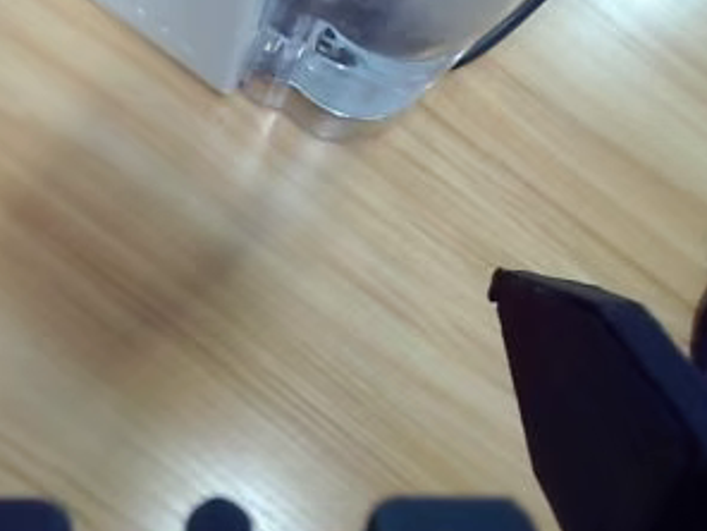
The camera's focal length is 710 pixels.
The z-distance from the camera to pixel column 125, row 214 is 29.0 centimeters.
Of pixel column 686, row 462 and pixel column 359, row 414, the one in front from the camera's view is pixel column 686, row 462.
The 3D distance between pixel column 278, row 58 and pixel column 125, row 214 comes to 8.7 centimeters.
